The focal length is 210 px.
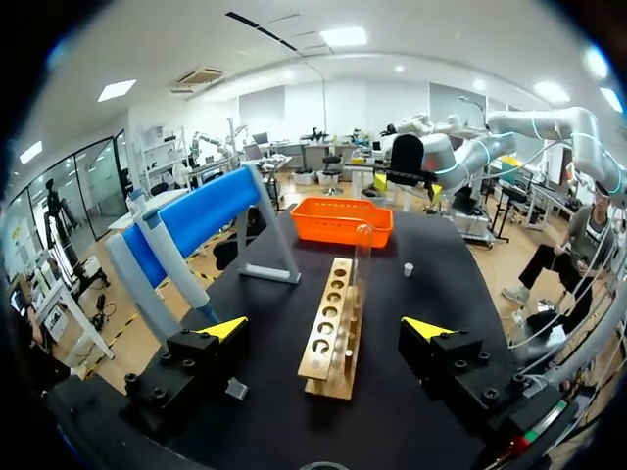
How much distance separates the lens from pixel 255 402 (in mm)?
236

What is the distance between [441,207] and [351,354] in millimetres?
2757

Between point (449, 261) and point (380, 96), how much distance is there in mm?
5001

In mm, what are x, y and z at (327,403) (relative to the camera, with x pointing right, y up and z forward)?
(7, -231, 238)

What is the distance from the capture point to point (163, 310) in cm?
16.4

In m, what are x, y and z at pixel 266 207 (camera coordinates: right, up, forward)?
(-0.108, 0.073, 0.387)

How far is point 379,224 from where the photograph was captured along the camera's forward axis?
66.4cm

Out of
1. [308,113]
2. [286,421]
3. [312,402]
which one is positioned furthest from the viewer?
[308,113]

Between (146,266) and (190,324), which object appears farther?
(190,324)

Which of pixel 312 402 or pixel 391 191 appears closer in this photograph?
pixel 312 402

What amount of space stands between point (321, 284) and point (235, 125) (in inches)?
253.41

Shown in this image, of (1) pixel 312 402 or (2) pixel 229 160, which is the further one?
(2) pixel 229 160

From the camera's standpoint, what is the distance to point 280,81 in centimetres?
390.7

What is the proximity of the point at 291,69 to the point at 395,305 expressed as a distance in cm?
458.3

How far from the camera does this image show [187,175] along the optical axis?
2348 mm

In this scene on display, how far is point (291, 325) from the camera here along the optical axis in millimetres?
371

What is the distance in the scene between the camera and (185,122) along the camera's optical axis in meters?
3.614

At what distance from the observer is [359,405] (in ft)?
0.760

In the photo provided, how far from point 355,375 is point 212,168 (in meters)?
3.290

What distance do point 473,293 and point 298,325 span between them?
412mm

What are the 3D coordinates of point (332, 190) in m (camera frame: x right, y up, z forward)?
(0.163, 0.918, 3.406)

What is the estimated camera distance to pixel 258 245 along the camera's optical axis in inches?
24.41

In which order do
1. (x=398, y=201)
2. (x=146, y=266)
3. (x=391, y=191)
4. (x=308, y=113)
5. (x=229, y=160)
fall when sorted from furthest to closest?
1. (x=308, y=113)
2. (x=391, y=191)
3. (x=398, y=201)
4. (x=229, y=160)
5. (x=146, y=266)
